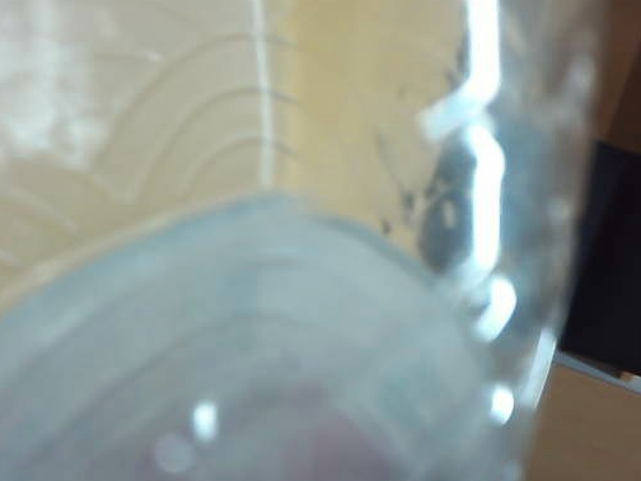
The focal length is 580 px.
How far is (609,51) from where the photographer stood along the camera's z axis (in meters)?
1.507

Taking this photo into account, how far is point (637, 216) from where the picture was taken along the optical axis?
43.19 inches

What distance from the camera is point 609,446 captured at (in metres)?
1.433

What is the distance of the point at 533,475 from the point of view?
150.0cm

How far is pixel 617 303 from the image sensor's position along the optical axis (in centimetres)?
104.6

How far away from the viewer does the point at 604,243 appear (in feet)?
3.643

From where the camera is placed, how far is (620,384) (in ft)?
4.637

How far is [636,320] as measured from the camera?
1013 mm

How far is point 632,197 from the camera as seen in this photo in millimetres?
1116
